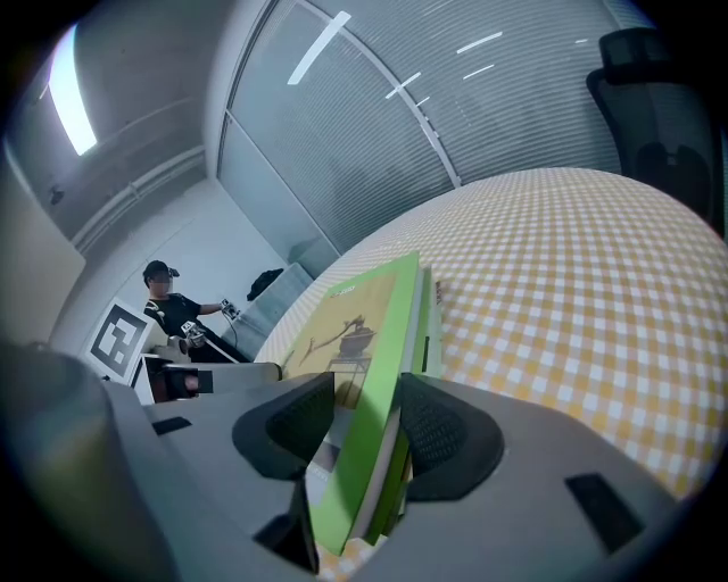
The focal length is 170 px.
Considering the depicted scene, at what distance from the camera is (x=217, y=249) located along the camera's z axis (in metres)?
1.78

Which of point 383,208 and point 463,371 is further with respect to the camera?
point 383,208

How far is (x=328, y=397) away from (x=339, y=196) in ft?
4.06

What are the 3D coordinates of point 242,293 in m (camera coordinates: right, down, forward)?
(-1.611, 0.037, 2.000)

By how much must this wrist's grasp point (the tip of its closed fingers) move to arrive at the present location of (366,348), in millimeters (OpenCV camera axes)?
(8, -10, 19)

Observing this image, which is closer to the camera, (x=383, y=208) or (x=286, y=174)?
(x=383, y=208)

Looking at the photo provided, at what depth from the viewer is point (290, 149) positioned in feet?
3.15

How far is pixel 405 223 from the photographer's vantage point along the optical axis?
0.57m

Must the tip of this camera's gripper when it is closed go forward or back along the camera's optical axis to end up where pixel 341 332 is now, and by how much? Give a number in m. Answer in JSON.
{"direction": "forward", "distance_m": 0.045}

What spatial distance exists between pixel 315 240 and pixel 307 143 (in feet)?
2.74

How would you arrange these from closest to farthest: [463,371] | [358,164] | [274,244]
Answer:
1. [463,371]
2. [358,164]
3. [274,244]

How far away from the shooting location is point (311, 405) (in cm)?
7.8

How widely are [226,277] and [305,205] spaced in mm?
1508

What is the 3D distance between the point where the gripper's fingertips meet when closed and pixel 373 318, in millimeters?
48

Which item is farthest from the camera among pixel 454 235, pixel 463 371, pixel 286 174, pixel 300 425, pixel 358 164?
pixel 286 174

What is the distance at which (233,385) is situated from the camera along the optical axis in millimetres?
114

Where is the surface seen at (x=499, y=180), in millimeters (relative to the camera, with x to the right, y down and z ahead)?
(411, -338, 391)

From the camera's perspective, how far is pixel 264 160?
3.685 feet

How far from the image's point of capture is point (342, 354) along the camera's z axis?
134 millimetres

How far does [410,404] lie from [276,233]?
2152 mm

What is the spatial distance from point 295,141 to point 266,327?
1797mm

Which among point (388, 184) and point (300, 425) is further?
point (388, 184)

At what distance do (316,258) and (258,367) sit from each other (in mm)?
1746

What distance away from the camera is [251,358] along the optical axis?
1651 mm

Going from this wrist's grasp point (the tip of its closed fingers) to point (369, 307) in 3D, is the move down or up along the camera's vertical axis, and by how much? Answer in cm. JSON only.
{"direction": "up", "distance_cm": 3.8}

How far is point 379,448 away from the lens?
0.07 metres

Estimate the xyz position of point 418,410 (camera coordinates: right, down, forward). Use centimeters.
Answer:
(2.8, 6.3, 7.8)
